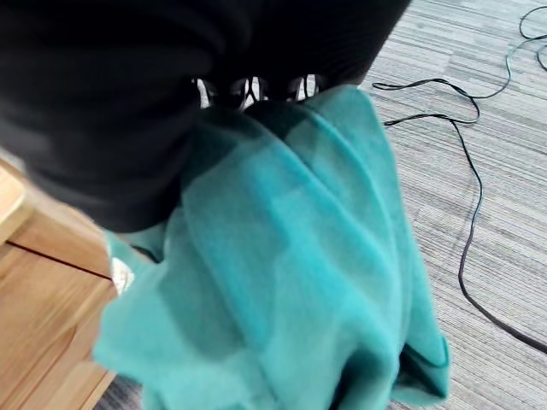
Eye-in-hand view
* **pixel (x=60, y=291) z-depth:** 29.2 centimeters
* **pixel (x=114, y=98) depth value:** 5.2 centimeters
* **measured distance pixel (x=77, y=186) to pixel (x=114, y=98):** 2.6 centimeters
* **pixel (x=77, y=186) depth from viewpoint:** 6.5 centimeters
